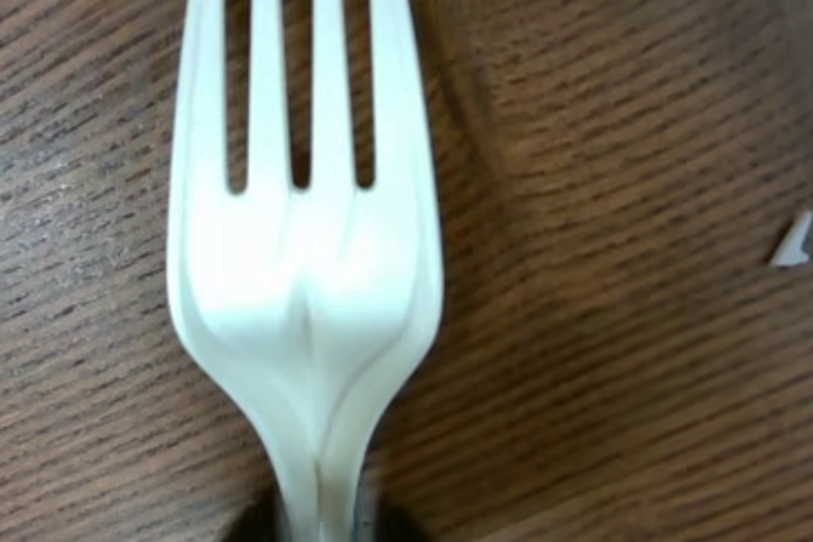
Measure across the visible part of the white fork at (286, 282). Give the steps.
True size ≈ 3.0 cm
Edge pixels: (169, 282), (443, 282)
Size in the image = 443 - 169 = 274 px
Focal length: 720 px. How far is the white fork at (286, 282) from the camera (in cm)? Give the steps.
Depth = focal length · true size / size in the image = 720 · 3.0 / 274 = 7.9 cm
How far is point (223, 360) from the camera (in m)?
0.080
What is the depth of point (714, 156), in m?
0.082
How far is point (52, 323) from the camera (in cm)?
8.8
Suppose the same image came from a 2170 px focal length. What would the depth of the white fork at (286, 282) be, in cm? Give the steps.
Depth = focal length · true size / size in the image = 2170 · 3.0 / 274 = 23.8 cm
